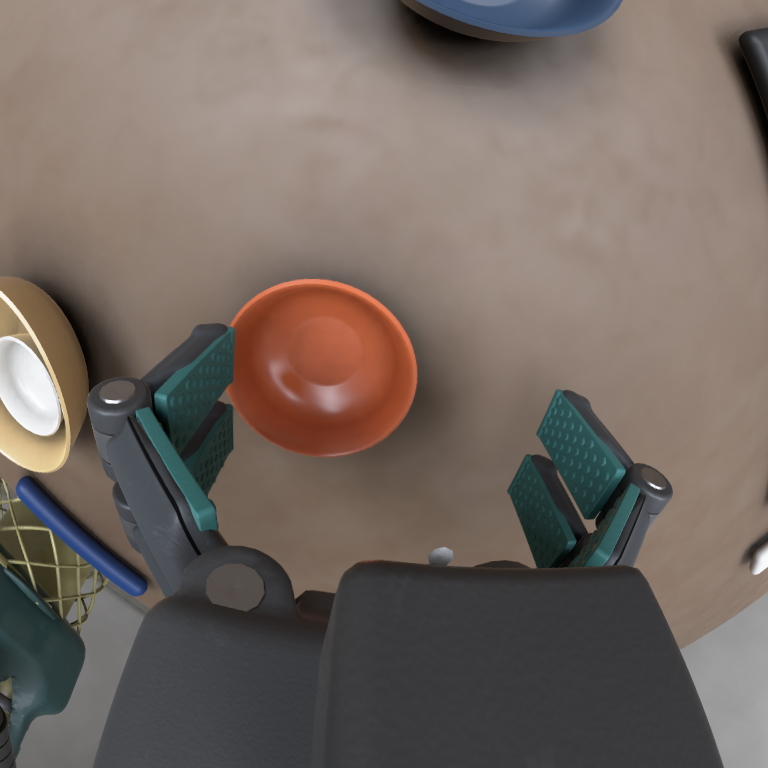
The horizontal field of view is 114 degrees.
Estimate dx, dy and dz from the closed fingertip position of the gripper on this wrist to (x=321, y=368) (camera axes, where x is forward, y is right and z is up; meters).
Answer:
(0.042, -0.031, 0.020)

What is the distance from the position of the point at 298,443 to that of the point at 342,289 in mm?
74

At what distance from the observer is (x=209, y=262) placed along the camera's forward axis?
159 millimetres

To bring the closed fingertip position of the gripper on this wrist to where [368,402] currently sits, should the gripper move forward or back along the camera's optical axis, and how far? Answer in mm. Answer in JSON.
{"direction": "forward", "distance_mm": 43}

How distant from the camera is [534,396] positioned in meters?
0.193

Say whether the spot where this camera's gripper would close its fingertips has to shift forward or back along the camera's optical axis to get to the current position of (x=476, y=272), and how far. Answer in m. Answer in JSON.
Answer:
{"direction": "forward", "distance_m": 0.027}

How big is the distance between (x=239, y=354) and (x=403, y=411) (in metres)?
0.073

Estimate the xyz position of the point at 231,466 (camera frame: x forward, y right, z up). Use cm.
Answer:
(21.7, -9.2, -5.0)

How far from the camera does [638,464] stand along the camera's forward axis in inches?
3.63

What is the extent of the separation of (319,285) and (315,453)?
76mm

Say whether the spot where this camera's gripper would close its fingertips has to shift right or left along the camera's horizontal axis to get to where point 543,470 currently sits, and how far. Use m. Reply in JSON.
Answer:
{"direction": "right", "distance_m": 0.058}

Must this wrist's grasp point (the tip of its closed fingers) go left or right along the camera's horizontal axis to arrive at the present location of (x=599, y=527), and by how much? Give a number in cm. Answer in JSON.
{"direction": "right", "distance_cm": 5.2}

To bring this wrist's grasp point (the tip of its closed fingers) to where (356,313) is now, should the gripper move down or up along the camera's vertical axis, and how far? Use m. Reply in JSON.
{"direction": "up", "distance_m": 0.043}

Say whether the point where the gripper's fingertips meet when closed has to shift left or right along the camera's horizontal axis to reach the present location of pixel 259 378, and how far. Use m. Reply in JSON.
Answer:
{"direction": "left", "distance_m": 0.059}

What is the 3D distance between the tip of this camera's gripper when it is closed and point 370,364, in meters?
0.046

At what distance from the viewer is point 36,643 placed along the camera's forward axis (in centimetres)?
36.2

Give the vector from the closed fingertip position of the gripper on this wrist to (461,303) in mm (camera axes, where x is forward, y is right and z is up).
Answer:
(34, 33, 50)

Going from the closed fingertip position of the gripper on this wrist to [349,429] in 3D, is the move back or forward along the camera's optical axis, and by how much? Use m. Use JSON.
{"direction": "forward", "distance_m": 0.040}

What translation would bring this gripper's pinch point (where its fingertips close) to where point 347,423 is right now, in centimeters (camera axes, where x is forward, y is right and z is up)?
(4.3, -1.9, -0.5)

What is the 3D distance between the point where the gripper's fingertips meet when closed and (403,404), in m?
0.023
